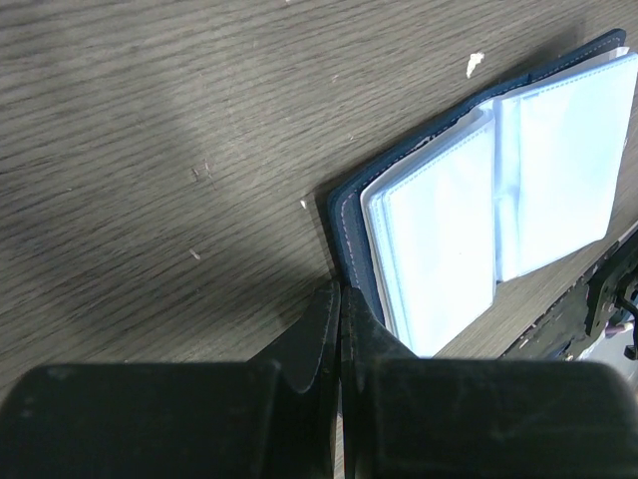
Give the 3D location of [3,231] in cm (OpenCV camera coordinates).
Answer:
(-6.2, -0.2, 8.9)

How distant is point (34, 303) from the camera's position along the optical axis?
0.318 feet

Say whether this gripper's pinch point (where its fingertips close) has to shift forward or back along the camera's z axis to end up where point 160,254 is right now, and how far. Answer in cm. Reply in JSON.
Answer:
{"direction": "back", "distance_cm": 3.9}

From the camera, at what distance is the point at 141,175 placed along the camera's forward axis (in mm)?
100

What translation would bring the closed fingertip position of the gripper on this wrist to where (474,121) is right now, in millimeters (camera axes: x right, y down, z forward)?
(50, -61, 3)

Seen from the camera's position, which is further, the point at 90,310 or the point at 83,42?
the point at 90,310

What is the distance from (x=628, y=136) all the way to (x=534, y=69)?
145 millimetres

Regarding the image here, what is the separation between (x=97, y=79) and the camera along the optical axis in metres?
0.088

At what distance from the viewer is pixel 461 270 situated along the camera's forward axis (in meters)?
0.172

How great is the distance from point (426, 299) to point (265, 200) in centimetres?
7.8

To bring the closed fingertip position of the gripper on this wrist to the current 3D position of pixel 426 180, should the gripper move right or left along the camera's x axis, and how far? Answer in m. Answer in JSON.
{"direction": "right", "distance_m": 0.029}

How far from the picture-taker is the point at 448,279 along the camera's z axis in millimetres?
168

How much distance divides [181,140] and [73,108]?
22mm

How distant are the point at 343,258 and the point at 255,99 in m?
0.058

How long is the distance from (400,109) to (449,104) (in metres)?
0.025

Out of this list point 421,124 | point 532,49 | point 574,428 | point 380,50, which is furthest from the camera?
point 532,49

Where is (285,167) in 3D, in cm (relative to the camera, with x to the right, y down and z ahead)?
(-0.9, -2.0, 12.2)

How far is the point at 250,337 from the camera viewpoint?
0.452 feet

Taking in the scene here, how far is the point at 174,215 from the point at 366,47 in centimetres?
7.1

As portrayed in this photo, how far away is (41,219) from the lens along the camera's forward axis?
0.300ft

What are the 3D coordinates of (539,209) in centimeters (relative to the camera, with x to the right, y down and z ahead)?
(9.9, -1.4, 18.6)

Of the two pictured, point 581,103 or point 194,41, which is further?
point 581,103

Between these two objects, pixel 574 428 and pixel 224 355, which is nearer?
pixel 574 428

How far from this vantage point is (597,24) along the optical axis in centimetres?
19.3

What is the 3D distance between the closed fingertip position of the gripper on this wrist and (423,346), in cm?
5.1

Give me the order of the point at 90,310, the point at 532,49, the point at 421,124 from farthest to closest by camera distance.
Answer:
the point at 532,49 → the point at 421,124 → the point at 90,310

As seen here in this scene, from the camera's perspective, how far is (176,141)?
4.00 inches
